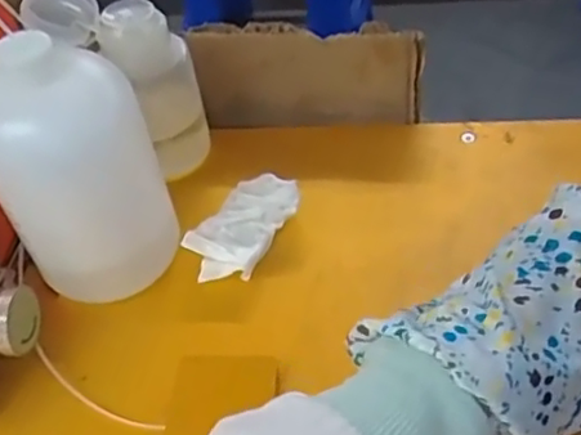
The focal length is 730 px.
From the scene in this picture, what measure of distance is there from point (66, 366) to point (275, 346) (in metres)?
0.109

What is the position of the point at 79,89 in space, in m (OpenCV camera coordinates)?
(-0.097, -0.059, 0.343)

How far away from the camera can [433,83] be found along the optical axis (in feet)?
5.993

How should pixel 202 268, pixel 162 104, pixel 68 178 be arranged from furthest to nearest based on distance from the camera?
pixel 162 104
pixel 202 268
pixel 68 178

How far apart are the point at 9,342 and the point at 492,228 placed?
26.6 cm

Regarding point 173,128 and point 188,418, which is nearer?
point 188,418

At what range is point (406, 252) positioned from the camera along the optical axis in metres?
0.416

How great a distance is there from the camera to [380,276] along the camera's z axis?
40.8 centimetres

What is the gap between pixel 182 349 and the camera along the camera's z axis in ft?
1.263

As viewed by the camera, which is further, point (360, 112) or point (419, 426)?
point (360, 112)

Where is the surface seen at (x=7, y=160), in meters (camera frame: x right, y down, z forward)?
(-0.130, -0.026, 0.344)

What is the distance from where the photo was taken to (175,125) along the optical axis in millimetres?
474

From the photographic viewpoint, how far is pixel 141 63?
1.446ft

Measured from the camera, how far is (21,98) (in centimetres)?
33.2

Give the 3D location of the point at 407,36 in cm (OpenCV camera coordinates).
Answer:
(7.4, -11.5, 46.3)

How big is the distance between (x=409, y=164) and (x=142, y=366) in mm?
207

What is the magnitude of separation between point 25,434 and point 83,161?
0.136 metres

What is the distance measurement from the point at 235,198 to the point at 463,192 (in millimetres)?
140

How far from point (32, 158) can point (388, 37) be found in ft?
0.775

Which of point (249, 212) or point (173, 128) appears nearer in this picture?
point (249, 212)

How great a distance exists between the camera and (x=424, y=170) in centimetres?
46.1

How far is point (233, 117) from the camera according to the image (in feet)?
1.694

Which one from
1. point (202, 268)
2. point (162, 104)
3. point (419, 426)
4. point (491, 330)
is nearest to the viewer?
point (419, 426)
